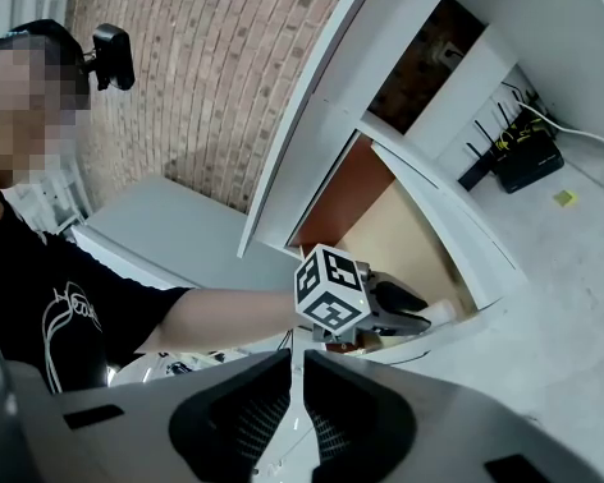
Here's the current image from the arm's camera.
The z-distance from the camera to the surface at 381,251 is 40 centimeters.
The image puts the surface at 316,303 at a depth of 21 centimeters.
The surface at 220,302 lies at roughly 29 centimeters from the camera.
Comparing the surface at 321,157 with the surface at 211,262, the object at greater depth is the surface at 211,262.
